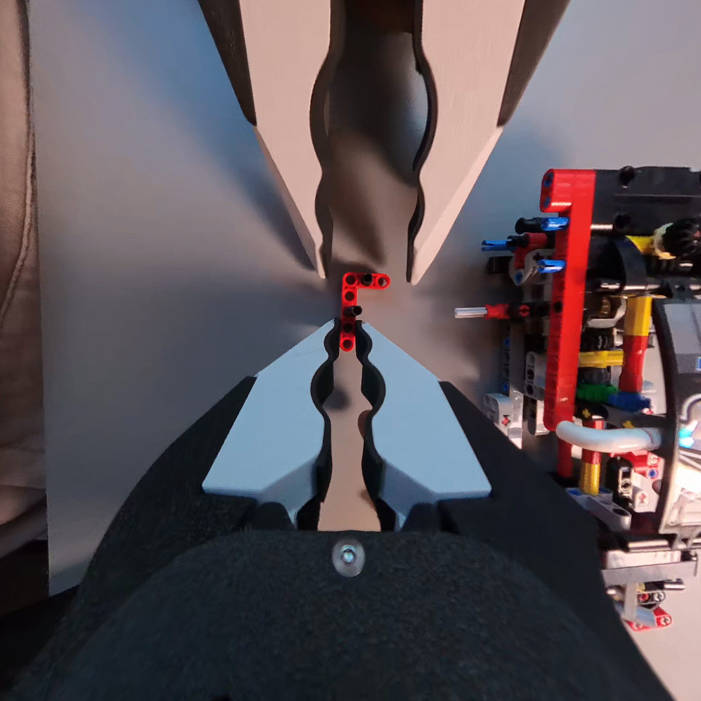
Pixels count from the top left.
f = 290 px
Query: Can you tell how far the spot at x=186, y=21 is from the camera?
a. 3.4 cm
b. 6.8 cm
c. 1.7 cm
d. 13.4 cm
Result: d
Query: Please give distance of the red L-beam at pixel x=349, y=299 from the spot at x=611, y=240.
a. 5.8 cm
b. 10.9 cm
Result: b
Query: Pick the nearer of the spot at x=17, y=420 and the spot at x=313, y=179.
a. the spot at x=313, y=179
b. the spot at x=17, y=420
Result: a
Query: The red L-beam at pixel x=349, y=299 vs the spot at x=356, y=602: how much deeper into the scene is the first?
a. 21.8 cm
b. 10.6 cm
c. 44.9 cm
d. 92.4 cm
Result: b
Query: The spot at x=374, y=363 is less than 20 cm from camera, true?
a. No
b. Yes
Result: b
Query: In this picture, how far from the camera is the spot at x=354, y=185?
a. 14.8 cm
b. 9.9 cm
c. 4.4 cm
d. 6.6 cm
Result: a
